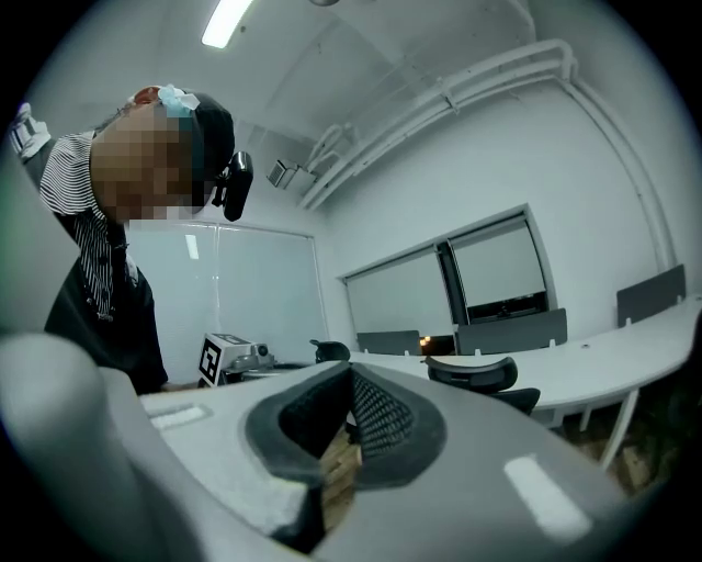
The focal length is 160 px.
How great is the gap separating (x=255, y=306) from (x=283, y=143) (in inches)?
96.71

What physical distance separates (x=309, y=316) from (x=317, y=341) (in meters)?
0.901

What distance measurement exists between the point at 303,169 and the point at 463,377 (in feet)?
8.001

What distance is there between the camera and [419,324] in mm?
1608

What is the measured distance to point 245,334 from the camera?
1.410 meters

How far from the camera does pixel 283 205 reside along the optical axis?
1997 millimetres

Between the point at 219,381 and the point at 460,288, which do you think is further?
the point at 460,288

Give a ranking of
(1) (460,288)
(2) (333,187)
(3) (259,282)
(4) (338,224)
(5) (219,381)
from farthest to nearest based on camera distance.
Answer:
(4) (338,224)
(2) (333,187)
(3) (259,282)
(1) (460,288)
(5) (219,381)

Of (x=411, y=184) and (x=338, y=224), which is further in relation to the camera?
(x=338, y=224)

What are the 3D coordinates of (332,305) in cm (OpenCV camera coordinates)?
(-25.9, 35.9, 219.6)

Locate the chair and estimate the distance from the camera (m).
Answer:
(478, 373), 0.396 m

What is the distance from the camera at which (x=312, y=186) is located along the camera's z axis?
2.084m

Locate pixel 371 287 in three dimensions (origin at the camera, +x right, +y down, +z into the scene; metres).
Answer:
(0.242, 0.100, 2.067)

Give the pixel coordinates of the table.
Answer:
(614, 352)

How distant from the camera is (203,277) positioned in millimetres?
1256

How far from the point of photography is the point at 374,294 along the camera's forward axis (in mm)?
2030

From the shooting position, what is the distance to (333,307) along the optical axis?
7.203ft

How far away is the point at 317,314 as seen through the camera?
202.5 centimetres

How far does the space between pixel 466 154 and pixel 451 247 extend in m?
0.886
